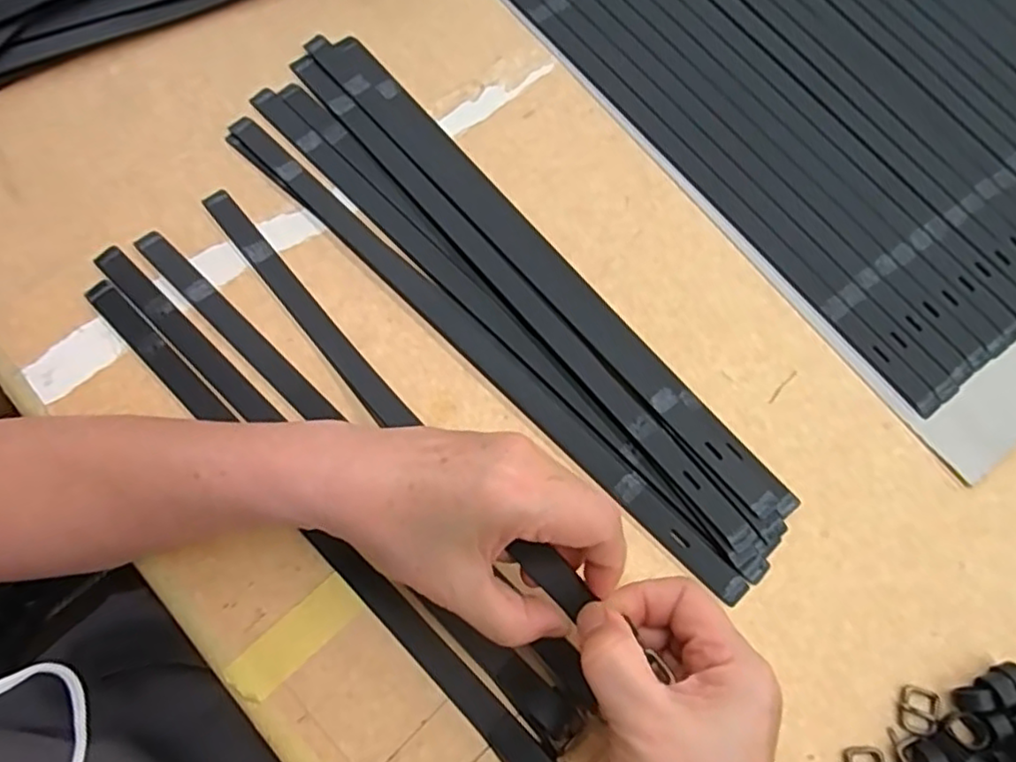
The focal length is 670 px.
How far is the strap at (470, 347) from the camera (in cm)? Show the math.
Endpoints: (237, 122), (744, 596)
Physical size ≈ 40.4 cm
Size in pixels = √((744 - 237)² + (596 - 122)²) = 694 px
Depth = focal length · physical size / size in pixels = 670 · 40.4 / 694 = 39.0 cm
